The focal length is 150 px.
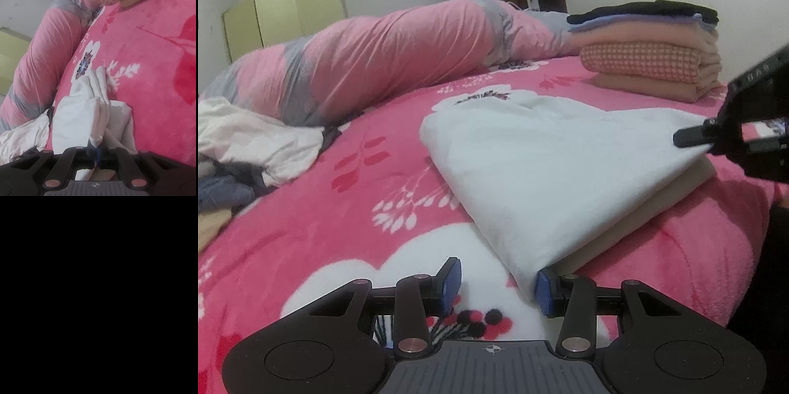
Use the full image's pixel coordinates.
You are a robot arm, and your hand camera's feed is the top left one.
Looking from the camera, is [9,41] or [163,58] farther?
[9,41]

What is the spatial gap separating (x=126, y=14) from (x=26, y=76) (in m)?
0.62

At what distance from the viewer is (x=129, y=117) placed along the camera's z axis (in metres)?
0.17

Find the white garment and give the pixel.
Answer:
[77,112]

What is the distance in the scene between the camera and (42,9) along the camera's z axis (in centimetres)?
203.6

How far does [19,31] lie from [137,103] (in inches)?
104.89

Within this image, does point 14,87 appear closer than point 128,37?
No

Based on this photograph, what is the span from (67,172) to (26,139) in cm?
80.7

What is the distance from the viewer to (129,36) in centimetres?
28.8

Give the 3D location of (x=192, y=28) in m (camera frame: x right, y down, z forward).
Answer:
(0.108, -0.082, 0.132)

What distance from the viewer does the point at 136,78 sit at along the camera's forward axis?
20.5 centimetres

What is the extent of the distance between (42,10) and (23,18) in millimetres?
352

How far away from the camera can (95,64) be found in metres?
0.44

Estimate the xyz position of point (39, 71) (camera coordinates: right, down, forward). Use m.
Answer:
(-0.318, -0.150, 0.754)

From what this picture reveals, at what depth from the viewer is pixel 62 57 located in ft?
2.59

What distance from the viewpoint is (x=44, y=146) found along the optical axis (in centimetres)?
66.1

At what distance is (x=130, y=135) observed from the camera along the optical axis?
0.16 m
